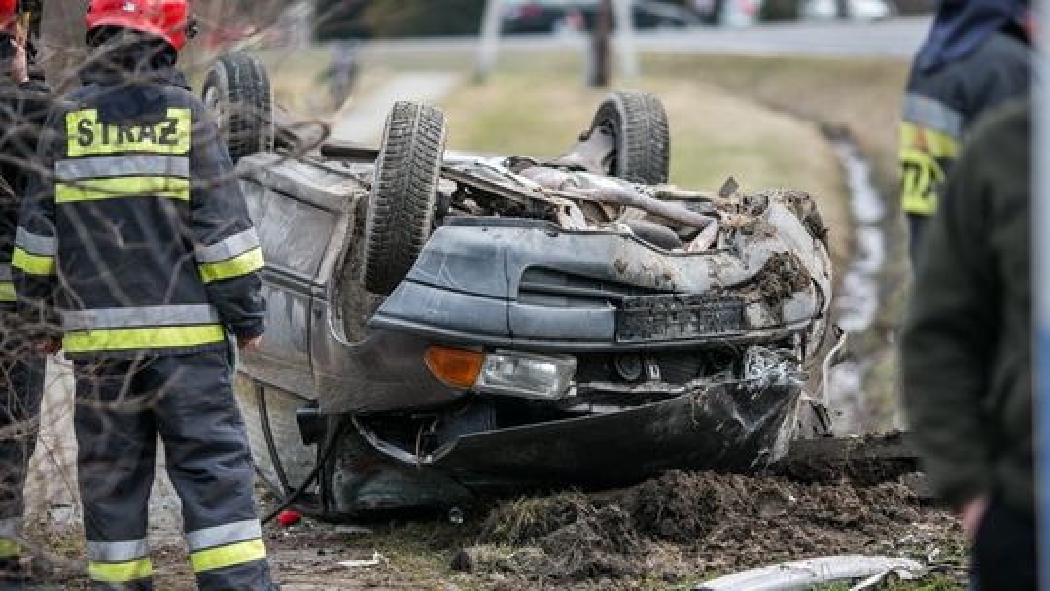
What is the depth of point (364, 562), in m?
12.832
